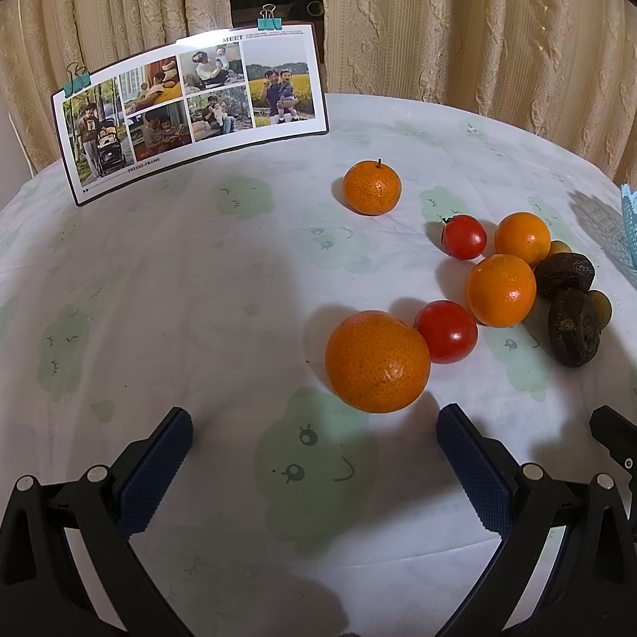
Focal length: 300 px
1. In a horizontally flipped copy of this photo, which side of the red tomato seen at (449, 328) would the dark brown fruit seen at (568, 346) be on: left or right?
Left
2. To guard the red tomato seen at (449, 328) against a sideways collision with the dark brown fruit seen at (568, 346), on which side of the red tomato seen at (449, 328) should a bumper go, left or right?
Right
